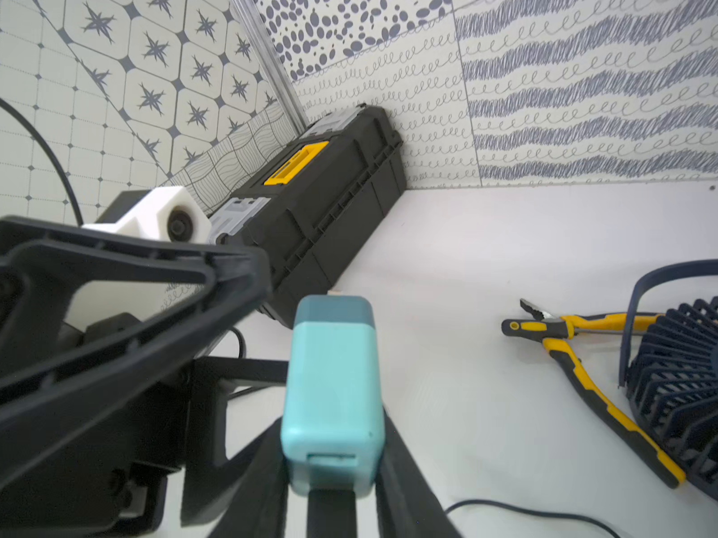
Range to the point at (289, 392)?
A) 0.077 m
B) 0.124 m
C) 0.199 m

A

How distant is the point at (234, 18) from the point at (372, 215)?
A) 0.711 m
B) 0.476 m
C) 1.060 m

B

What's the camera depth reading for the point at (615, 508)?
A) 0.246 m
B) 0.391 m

A

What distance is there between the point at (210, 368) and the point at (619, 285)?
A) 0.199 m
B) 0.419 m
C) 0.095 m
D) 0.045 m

B

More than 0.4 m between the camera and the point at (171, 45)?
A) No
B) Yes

B

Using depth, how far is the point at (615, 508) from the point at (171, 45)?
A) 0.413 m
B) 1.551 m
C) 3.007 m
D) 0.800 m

D

